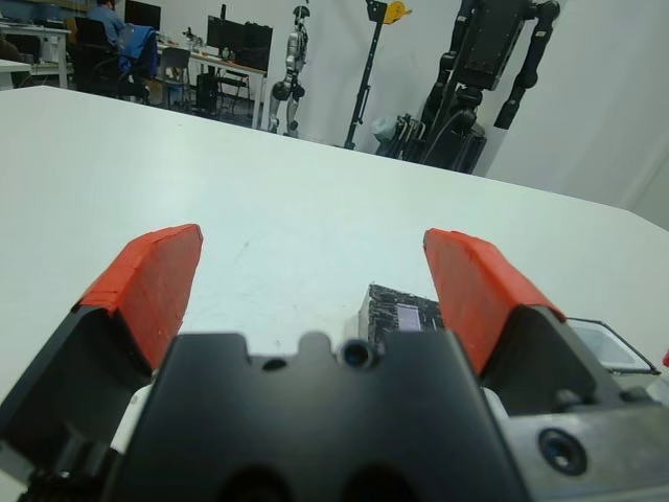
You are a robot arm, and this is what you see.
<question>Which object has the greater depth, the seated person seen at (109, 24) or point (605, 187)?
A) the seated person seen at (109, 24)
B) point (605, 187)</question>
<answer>B) point (605, 187)</answer>
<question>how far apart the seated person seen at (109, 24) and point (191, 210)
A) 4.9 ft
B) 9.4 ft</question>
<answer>B) 9.4 ft</answer>
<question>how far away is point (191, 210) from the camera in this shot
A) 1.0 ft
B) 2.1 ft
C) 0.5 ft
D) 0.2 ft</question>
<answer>A) 1.0 ft</answer>
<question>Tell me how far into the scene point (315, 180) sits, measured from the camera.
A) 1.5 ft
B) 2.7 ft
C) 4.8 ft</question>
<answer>A) 1.5 ft</answer>
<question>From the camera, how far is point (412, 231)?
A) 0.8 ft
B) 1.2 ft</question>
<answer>B) 1.2 ft</answer>
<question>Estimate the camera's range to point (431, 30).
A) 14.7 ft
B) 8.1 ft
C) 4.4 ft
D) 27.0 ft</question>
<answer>B) 8.1 ft</answer>
